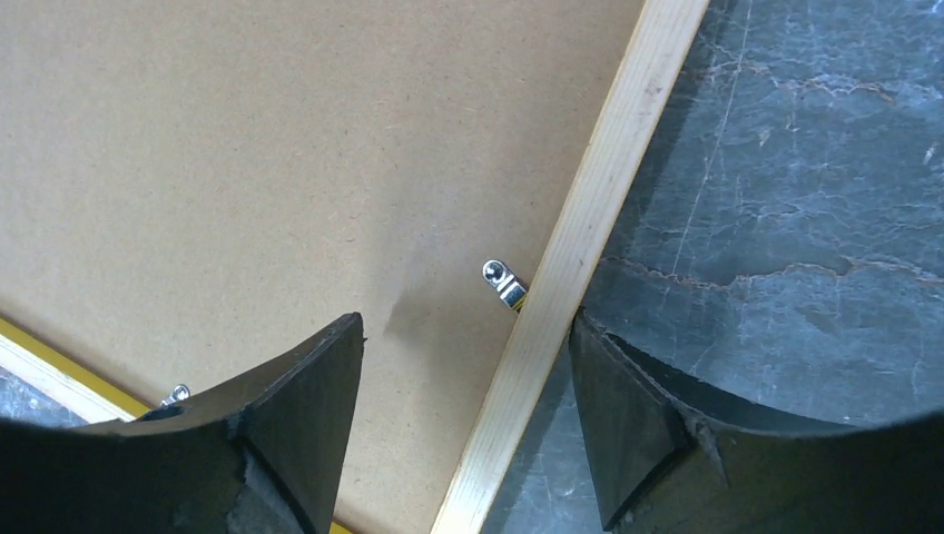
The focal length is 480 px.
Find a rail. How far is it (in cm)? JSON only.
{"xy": [580, 255], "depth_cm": 13.3}
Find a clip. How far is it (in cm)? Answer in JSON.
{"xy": [504, 282], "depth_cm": 15.3}
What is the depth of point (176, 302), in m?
0.198
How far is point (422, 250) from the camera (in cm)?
16.1
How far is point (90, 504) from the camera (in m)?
0.046
